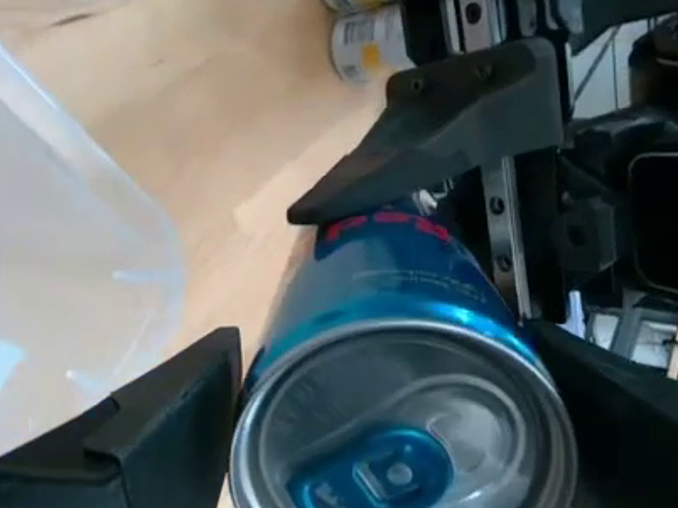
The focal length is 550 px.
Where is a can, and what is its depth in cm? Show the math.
Position in the image: (405, 451)
Edge pixels: (245, 383), (552, 383)
Apparent size = 552 − 245 = 307 px
Actual size ≈ 4.6 cm
Distance from the camera = focal length × actual size / apparent size = 550 × 4.6 / 307 = 8.2 cm
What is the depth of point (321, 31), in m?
0.41
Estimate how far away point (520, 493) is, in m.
0.09
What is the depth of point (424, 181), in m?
0.13
